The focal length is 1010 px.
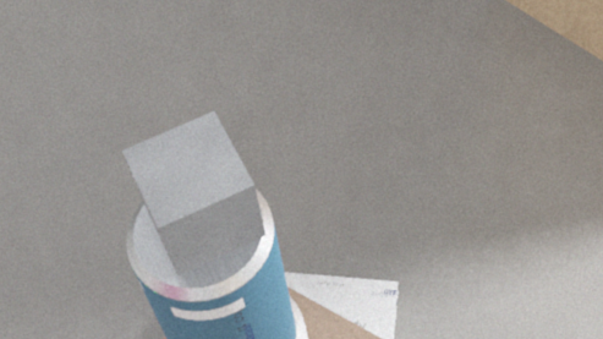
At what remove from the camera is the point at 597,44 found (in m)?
0.833

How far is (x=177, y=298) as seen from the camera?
0.435m

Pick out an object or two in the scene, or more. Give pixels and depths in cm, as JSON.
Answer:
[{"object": "cube", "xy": [196, 192], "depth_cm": 40.9}, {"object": "can", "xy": [219, 307], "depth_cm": 44.3}]

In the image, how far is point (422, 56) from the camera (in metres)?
0.860

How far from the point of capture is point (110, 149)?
0.835 meters

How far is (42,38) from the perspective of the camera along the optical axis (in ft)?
2.976

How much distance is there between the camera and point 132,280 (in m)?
0.768

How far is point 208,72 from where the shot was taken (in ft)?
2.855
